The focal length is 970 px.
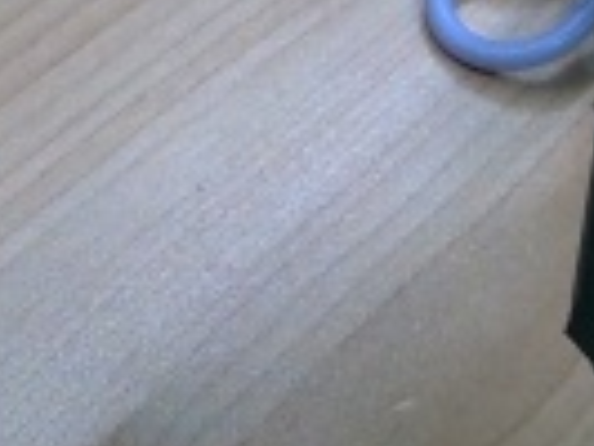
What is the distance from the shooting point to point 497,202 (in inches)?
5.60

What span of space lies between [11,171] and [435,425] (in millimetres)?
71

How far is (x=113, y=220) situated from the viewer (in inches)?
5.51

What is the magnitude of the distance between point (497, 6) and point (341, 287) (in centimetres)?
5.7

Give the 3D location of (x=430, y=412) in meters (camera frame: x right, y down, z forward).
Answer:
(0.016, 0.024, 0.128)

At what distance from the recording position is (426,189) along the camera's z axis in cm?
14.3

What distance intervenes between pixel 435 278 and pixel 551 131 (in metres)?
0.03

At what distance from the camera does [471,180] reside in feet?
0.47

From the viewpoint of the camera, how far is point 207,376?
0.13 meters

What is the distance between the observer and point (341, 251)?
0.14 meters

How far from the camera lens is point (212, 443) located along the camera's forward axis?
125mm

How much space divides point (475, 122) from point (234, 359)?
0.169ft

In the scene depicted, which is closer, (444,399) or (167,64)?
(444,399)

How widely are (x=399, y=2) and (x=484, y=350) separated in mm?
60

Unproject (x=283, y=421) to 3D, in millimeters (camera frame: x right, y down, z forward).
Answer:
(-2, 25, 127)

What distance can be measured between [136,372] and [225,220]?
25mm

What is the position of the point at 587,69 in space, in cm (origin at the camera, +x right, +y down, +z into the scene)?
(4.4, -2.4, 15.4)

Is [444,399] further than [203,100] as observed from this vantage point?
No

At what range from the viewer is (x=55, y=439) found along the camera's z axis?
125 mm

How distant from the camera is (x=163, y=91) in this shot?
0.15m
